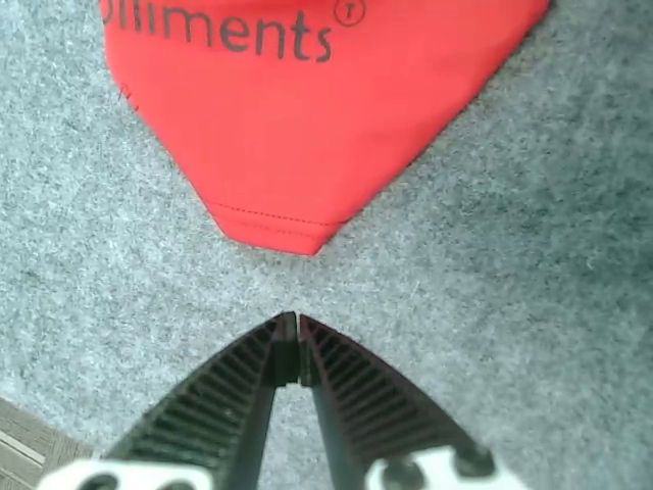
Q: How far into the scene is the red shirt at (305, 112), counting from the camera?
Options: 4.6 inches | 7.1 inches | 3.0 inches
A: 7.1 inches
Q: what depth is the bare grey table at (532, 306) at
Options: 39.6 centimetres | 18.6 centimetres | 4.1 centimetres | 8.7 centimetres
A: 18.6 centimetres
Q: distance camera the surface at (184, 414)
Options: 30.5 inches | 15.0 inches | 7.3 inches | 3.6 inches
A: 3.6 inches
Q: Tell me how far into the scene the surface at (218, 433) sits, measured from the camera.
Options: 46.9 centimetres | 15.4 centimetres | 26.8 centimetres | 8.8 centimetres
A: 8.8 centimetres
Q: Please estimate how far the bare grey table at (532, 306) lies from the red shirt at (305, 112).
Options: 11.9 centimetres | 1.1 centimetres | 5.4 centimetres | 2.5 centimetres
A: 11.9 centimetres
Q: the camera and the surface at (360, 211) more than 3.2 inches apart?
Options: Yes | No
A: Yes
